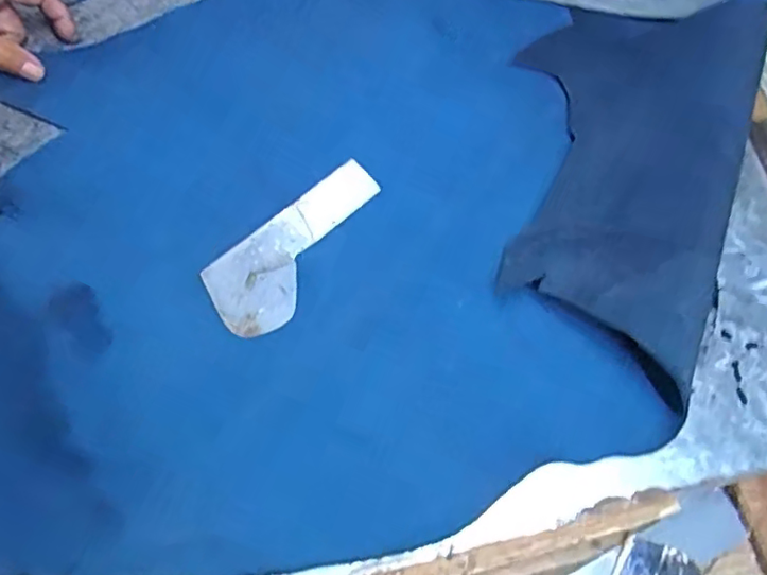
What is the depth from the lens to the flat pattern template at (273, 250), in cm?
43.3
